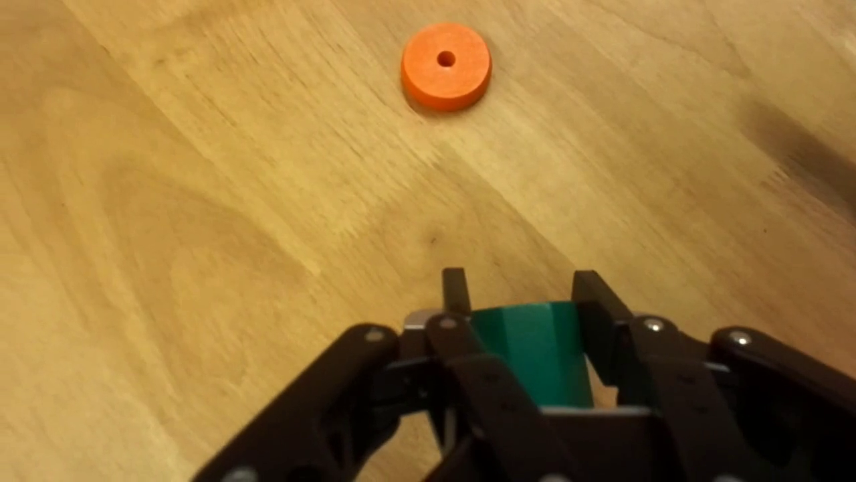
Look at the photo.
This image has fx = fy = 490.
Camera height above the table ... 188 millimetres
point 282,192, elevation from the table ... 0 millimetres
